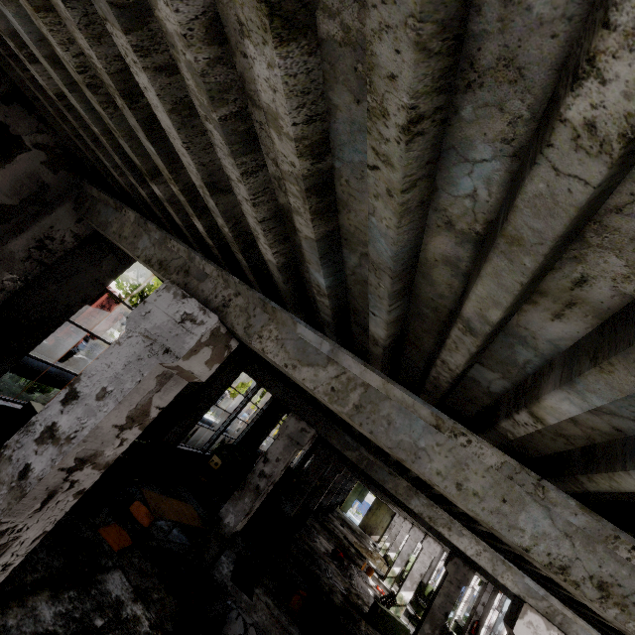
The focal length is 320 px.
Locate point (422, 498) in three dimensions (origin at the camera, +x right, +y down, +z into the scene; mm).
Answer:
(2339, 4046, 7094)

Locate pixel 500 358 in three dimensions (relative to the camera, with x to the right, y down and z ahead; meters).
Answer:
(1.08, 0.24, 1.88)

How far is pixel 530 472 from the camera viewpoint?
6.49 feet

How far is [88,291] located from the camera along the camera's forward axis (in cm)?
530

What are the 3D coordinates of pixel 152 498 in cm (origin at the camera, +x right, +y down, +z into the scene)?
(-337, 370, 648)

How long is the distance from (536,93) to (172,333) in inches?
116

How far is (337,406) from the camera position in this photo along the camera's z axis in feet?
8.30

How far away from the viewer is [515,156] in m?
1.00

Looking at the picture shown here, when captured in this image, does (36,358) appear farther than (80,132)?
Yes

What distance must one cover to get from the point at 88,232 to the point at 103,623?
553cm

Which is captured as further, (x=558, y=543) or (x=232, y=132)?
(x=558, y=543)

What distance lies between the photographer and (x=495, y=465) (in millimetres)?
2070

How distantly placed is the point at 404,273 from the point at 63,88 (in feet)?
10.7

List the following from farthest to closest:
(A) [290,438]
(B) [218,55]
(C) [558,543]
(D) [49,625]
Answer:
(A) [290,438]
(D) [49,625]
(C) [558,543]
(B) [218,55]

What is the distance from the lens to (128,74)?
204cm

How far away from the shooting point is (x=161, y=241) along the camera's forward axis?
3594mm

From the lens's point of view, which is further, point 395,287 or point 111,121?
point 111,121

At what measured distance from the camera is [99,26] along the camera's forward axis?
183cm

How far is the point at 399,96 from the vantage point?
0.92 metres

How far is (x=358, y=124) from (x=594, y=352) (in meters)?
1.31

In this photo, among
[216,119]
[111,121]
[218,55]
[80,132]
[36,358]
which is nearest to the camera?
[218,55]

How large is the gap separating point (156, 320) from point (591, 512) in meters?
3.53

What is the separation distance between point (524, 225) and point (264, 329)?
2.26 m
